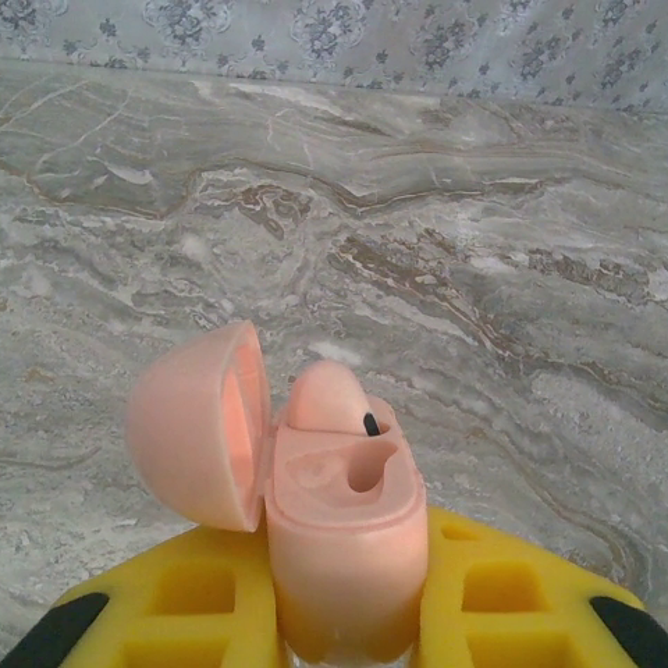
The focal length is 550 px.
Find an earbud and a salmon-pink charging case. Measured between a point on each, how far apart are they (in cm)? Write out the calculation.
Earbud: pixel (327, 400), depth ≈ 8.4 cm
Salmon-pink charging case: pixel (340, 487), depth ≈ 7.1 cm
Offset in the image plane ≈ 1.0 cm
Depth offset = 8.4 − 7.1 = 1.3 cm
Straight-line distance = √(offset in the image plane² + depth offset²) = √(1.0² + 1.3²) = 1.6 cm
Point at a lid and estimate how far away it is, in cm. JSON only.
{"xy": [198, 420], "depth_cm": 6.4}
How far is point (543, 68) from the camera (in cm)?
56.3
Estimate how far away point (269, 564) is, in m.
0.068
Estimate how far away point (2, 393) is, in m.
0.263
